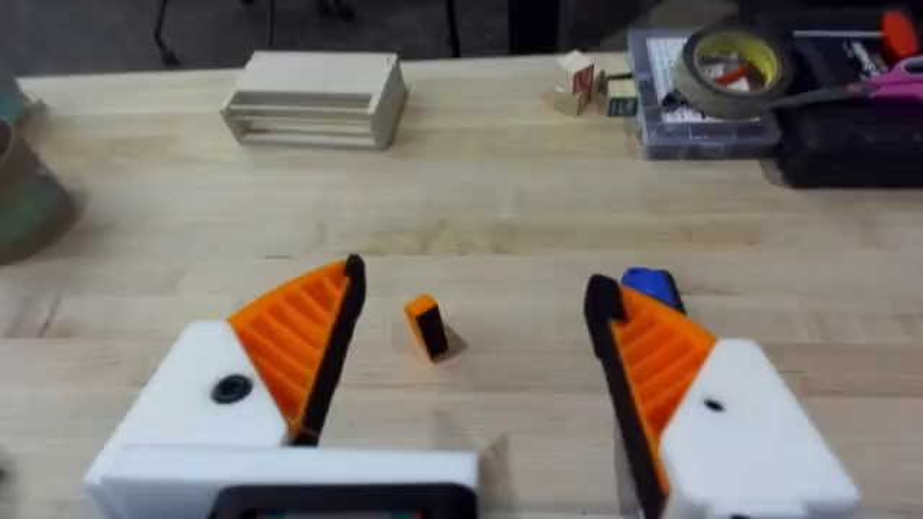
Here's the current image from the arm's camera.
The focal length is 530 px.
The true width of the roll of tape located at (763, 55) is 102mm.
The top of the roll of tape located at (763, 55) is 76mm above the table.
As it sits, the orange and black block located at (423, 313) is 87mm tall.
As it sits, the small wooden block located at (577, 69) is 59mm tall.
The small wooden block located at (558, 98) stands 24mm high.
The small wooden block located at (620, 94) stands 30mm high.
